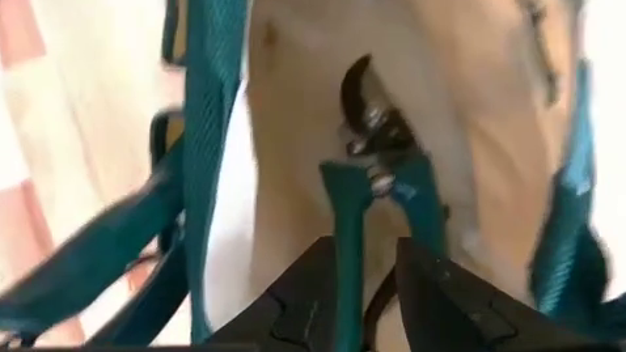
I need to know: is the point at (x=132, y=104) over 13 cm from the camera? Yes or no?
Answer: Yes.
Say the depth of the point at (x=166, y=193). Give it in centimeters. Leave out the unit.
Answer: 13
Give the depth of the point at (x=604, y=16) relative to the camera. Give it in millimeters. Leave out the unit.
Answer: 211
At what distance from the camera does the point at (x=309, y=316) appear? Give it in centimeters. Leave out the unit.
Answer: 7
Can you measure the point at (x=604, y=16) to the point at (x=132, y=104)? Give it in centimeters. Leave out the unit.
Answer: 26
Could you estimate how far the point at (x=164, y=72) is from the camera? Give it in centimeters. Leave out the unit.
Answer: 25
